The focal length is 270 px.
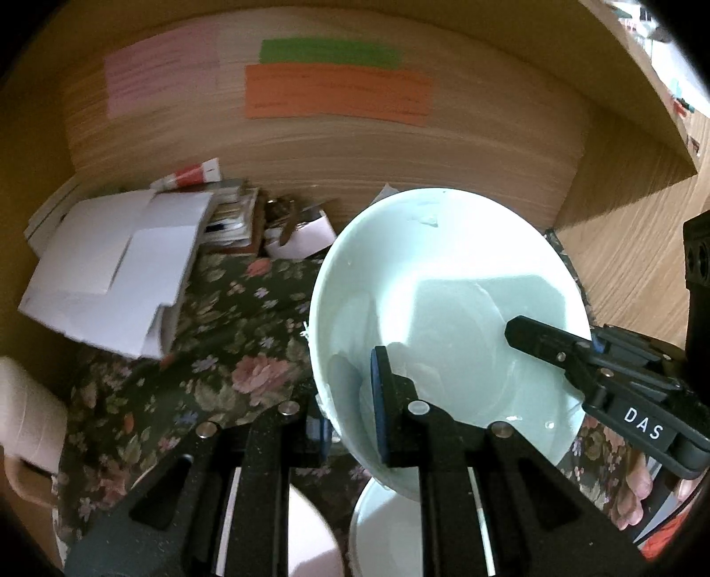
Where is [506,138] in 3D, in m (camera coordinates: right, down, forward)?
(0.207, -0.204, 0.292)

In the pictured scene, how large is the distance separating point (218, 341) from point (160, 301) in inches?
5.17

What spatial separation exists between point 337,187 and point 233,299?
0.18 meters

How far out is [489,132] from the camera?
285 millimetres

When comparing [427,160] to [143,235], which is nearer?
[143,235]

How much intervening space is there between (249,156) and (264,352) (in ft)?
0.71

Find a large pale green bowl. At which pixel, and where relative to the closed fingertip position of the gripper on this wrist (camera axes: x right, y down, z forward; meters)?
(443, 310), offset (0.048, -0.022, 0.011)

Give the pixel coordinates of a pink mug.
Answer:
(25, 421)

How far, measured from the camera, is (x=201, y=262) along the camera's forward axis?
0.664 ft

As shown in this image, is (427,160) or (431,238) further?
(427,160)

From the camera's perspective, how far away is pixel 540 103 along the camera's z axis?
0.25 metres

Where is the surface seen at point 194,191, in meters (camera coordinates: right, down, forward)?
(-0.183, -0.109, 0.257)

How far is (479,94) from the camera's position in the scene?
245mm

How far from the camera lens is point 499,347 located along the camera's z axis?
0.14m

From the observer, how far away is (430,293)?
14.6 cm

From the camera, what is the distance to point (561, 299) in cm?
12.3

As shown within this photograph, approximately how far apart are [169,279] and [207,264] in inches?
2.10

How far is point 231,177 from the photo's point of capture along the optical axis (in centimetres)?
28.0

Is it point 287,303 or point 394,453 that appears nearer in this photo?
point 394,453
